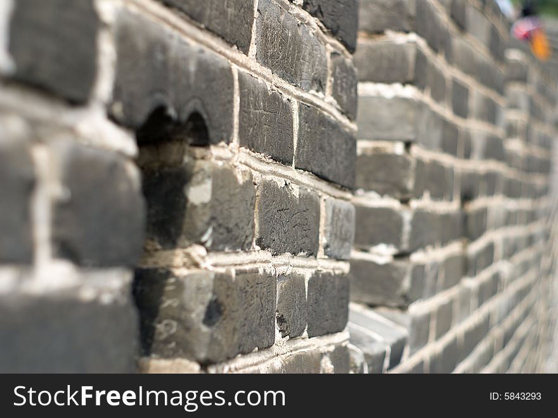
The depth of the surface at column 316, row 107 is 2.6 m.
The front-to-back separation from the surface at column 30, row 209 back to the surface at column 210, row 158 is 0.5 m.
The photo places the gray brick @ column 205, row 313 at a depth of 1.9 m.
